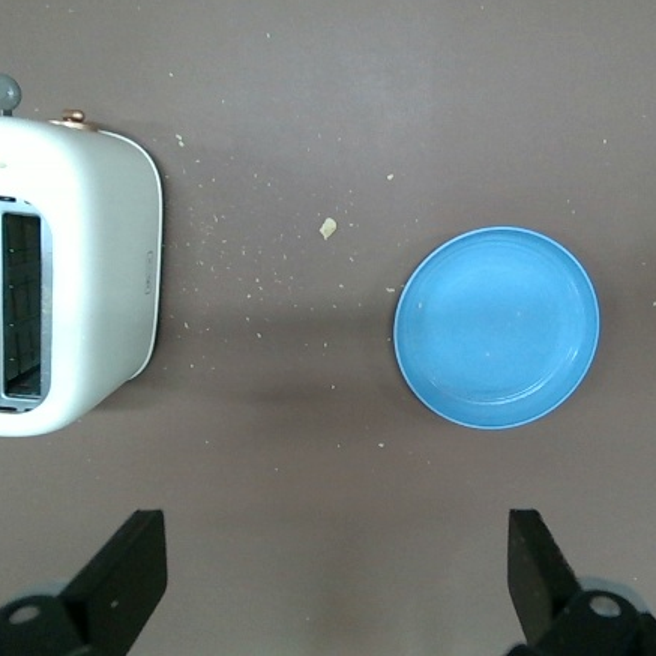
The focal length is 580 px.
Sideways adjustment for the toaster at (87, 267)? In cm, please. Leave out the unit. Use signs: + is right.
-18.8

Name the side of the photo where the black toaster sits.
The left, but the toaster is white.

Distance from the jaw tips to the toaster at (87, 267) along the approach axis? In cm, please. Leave out the unit.
24.0

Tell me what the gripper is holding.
Nothing; it's empty.

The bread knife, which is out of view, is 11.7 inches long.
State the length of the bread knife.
The bread knife is 11.7 inches long.

Where does the toaster at (87, 267) lie vertically with respect to the gripper's line of approach, according to the wrist camera? In cm, please. Leave out the unit. Positive means down.
-6.5

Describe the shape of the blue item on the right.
It is round.

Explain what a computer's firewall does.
A firewall monitors network traffic and blocks connections that its rules don't allow.

